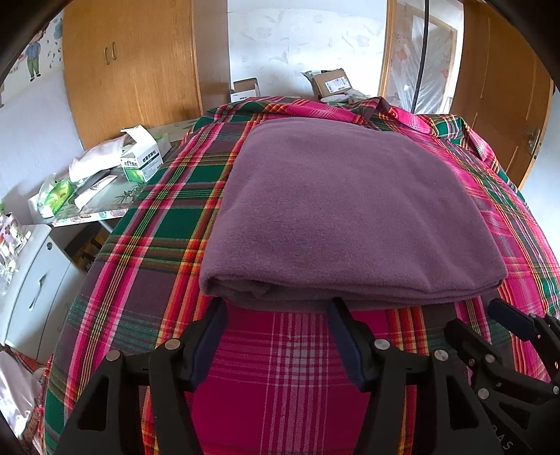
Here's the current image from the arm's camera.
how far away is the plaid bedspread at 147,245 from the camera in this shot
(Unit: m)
0.155 m.

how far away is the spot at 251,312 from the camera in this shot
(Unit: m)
0.123 m.

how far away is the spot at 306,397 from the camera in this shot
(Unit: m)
0.092 m.

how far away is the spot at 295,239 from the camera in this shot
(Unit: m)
0.099 m.

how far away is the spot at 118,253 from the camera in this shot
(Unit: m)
0.148 m.

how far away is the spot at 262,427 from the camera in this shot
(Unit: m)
0.081 m.

